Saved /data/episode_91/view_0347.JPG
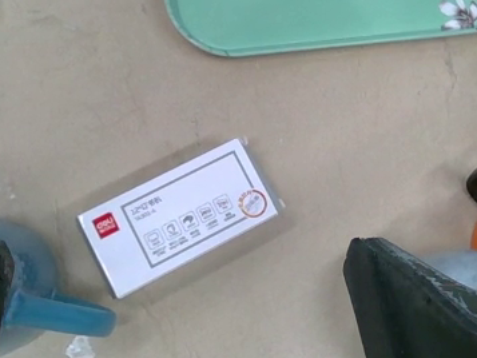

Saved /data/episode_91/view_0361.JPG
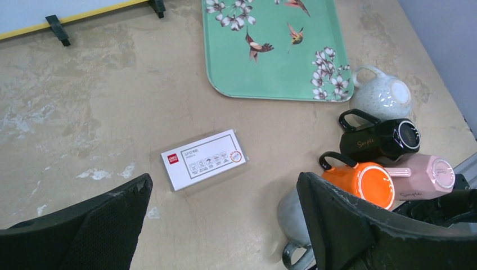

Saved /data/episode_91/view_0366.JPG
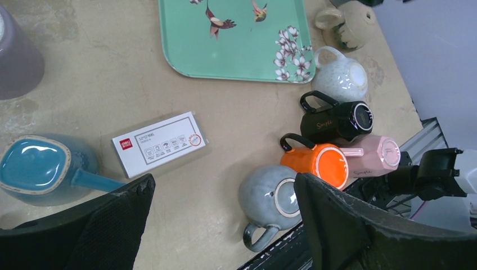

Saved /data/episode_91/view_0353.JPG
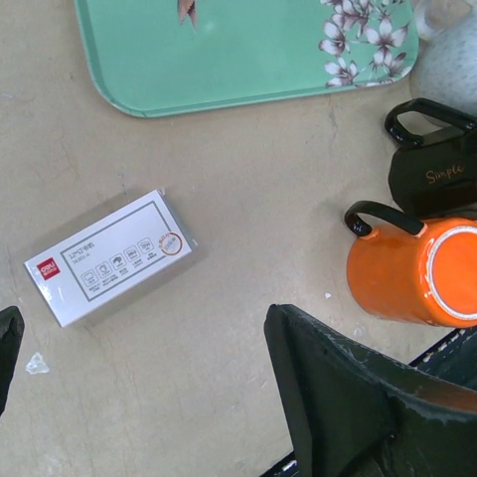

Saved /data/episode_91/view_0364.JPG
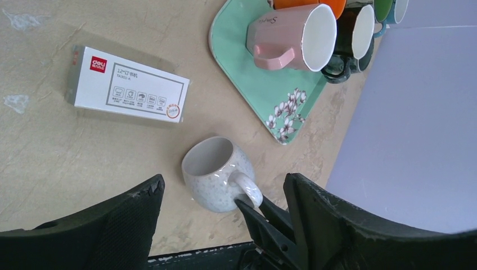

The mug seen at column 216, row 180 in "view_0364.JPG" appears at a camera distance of 11.9 inches.
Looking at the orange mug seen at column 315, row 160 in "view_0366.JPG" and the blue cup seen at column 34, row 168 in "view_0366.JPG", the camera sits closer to the blue cup.
